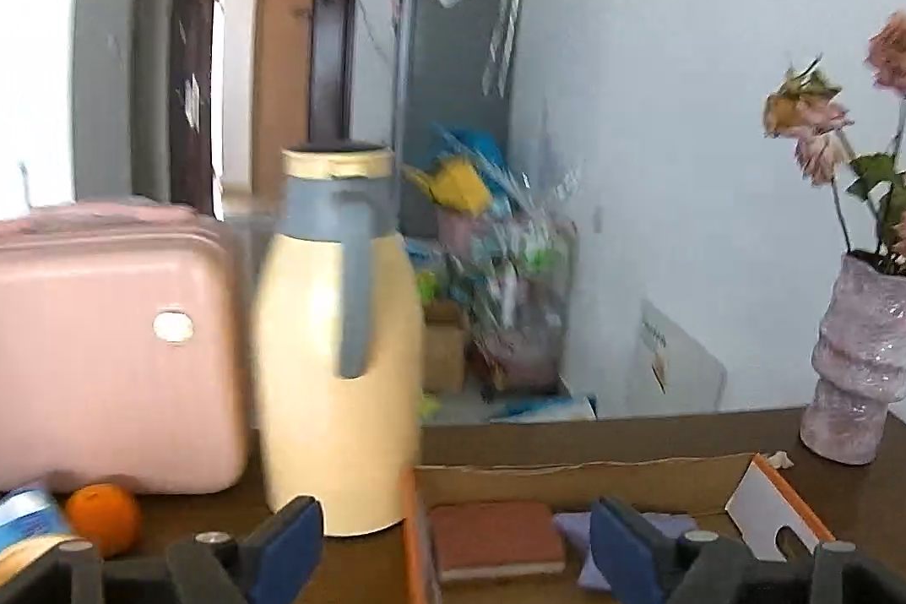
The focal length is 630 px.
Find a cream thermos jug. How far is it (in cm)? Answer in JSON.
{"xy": [337, 337], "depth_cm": 42.3}
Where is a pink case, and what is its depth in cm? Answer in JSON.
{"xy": [84, 354], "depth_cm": 45.2}
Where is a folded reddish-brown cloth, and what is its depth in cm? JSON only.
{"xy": [497, 540], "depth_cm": 48.5}
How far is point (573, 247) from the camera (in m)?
2.185
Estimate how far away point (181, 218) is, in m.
0.508
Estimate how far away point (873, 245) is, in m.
0.842
